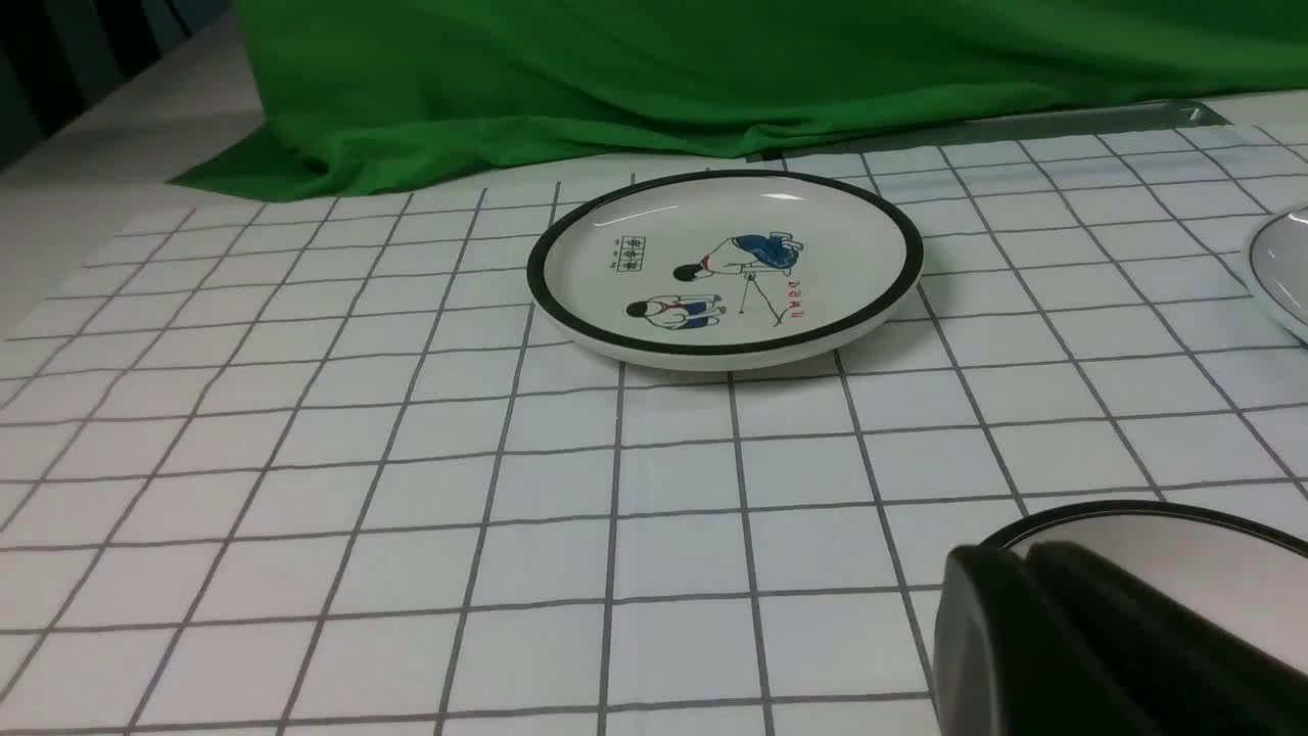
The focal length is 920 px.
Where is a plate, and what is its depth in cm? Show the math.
Pixel: (715, 269)
Opposite edges: (527, 277), (922, 264)
Span in pixels = √((922 − 527)² + (277 − 264)²) = 395 px
Physical span ≈ 18.3 cm
Depth = focal length × physical span / span in pixels = 920 × 18.3 / 395 = 42.6 cm
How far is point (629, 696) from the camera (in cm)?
26.9
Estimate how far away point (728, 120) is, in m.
0.603
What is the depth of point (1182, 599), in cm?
24.0
